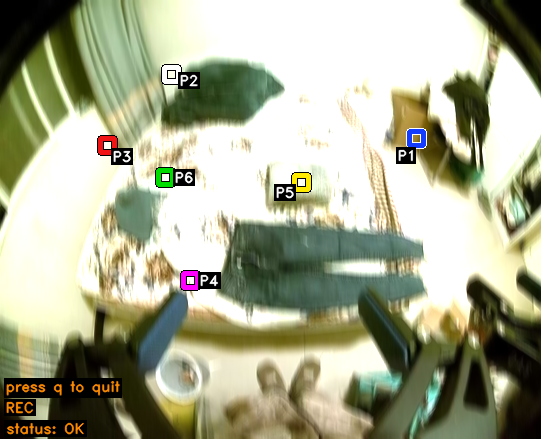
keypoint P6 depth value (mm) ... 989
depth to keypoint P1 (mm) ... 1834
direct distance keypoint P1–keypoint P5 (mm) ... 1964
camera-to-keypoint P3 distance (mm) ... 1170
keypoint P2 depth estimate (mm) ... 1513
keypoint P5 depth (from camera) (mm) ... 920
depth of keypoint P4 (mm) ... 770
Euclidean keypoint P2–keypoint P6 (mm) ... 1516
